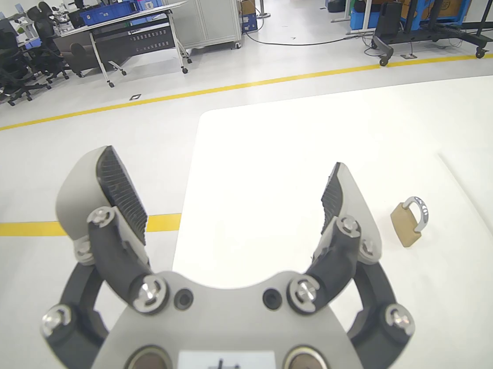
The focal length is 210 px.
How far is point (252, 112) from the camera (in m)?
0.491
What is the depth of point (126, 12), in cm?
232.3
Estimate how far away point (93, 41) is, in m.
2.613
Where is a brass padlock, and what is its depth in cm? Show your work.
Location: (408, 229)
Opposite edges: (402, 202), (420, 236)
Apparent size = √((420 − 402)² + (236 − 202)²) = 38 px
Physical size ≈ 4.2 cm
Depth = focal length × physical size / apparent size = 210 × 4.2 / 38 = 23.2 cm
